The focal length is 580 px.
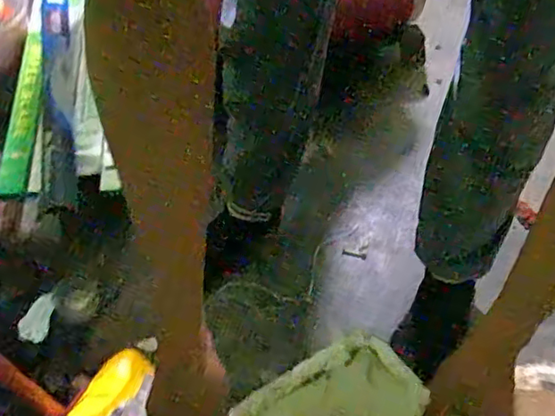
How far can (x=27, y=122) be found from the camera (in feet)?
3.06

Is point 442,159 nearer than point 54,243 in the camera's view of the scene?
Yes

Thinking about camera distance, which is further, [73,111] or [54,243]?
[73,111]

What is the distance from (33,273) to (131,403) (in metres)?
0.32

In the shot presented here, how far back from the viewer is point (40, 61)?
1.03 metres

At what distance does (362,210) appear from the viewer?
0.98 meters

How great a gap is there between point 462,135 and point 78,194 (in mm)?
559

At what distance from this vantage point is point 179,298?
35.19 inches

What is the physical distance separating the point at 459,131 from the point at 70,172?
574 mm

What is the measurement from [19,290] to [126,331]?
6.94 inches

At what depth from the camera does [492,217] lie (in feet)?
2.10

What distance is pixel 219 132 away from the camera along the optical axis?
96.0cm

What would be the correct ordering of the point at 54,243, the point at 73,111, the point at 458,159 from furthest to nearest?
the point at 73,111 > the point at 54,243 > the point at 458,159

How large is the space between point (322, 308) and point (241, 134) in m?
0.32

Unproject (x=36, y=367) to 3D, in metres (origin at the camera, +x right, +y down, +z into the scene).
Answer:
(-0.345, 0.228, 0.821)

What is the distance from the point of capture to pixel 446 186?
64.1 centimetres

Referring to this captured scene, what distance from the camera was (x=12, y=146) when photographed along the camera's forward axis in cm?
90.3

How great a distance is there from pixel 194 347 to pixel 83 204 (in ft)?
0.90

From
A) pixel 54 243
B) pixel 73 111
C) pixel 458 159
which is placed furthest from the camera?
pixel 73 111

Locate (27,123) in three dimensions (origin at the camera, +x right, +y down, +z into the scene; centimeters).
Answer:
(-39.5, -13.3, 93.2)

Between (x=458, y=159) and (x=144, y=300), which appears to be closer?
(x=458, y=159)

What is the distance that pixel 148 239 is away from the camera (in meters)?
0.91

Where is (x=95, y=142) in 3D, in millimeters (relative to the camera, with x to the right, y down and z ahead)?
(-285, -101, 923)
